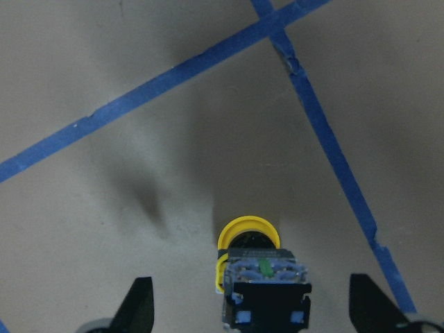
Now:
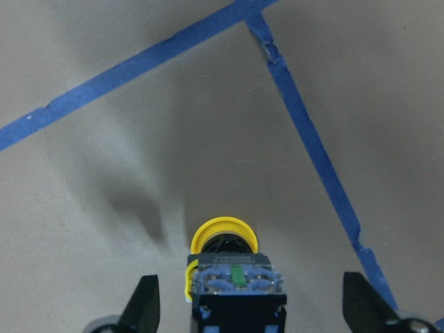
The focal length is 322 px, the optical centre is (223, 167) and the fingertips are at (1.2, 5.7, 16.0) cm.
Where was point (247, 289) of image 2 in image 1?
[275, 278]
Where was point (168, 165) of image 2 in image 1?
[198, 169]
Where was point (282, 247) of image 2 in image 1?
[302, 244]
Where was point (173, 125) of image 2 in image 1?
[203, 132]
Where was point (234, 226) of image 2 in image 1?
[258, 224]
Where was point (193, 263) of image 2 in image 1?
[223, 256]
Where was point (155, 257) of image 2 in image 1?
[184, 253]
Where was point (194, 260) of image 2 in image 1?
[224, 254]
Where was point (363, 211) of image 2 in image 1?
[380, 211]
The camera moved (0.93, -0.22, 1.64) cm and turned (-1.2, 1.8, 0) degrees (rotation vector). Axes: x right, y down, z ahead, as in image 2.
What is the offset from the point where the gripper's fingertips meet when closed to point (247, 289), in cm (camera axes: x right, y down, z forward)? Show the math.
Same point in image 1: (275, 278)
Lens distortion: small
Without the rotation = (275, 278) rotated by (1.2, -1.8, 0) degrees = (264, 270)
Parallax in y = 270 - 289 = -19 px
Pixels from centre = 270 - 167 = 103 px
Depth = (focal length * move down - pixels from centre * move ahead) / parallax = (322 * (-0.22) - 103 * 1.64) / (-19) = (-70.84 - 168.92) / (-19) = -239.76 / (-19) = 12.6 cm
Right of the camera = (x - centre x) * depth / focal length = (247 - 223) * 12.6 / 322 = 0.9 cm
Down from the camera = (y - centre y) * depth / focal length = (289 - 167) * 12.6 / 322 = 4.8 cm
From the fingertips = (right, down, depth) - fingertips = (0.9, 4.8, 12.6) - (1.2, 5.7, 16.0) = (-0.3, -0.9, -3.4) cm
Between the fingers? maybe
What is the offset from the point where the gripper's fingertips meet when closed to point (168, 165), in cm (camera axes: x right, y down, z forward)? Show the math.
Same point in image 1: (198, 169)
Lens distortion: small
Without the rotation = (198, 169) rotated by (1.2, -1.8, 0) degrees = (188, 162)
Parallax in x = 188 - 168 = 20 px
Pixels from centre = 188 - 223 = -35 px
Depth = (focal length * move right - pixels from centre * move ahead) / parallax = (322 * 0.93 - (-35) * 1.64) / 20 = (299.46 - (-57.4)) / 20 = 356.86 / 20 = 17.8 cm
Right of the camera = (x - centre x) * depth / focal length = (168 - 223) * 17.8 / 322 = -3.0 cm
Down from the camera = (y - centre y) * depth / focal length = (165 - 167) * 17.8 / 322 = -0.1 cm
From the fingertips = (right, down, depth) - fingertips = (-3.0, -0.1, 17.8) - (1.2, 5.7, 16.0) = (-4.2, -5.8, 1.8) cm
Between the fingers? no
